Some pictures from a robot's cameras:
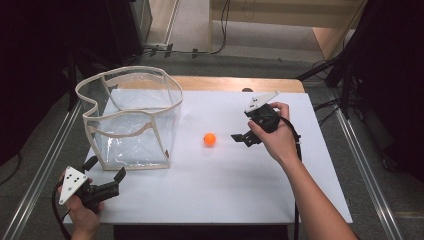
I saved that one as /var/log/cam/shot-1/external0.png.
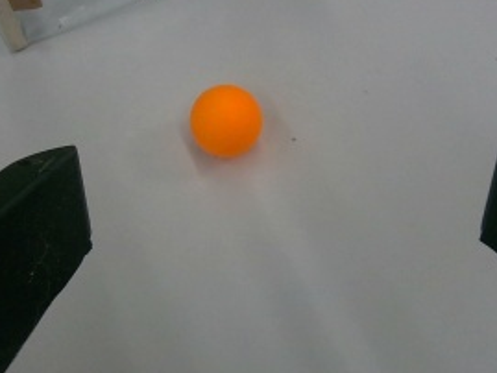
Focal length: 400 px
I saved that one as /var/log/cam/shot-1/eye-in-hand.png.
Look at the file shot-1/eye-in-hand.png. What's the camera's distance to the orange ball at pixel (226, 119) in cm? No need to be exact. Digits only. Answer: 21
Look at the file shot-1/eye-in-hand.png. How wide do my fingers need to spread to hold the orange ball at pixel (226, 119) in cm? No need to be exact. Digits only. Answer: 4
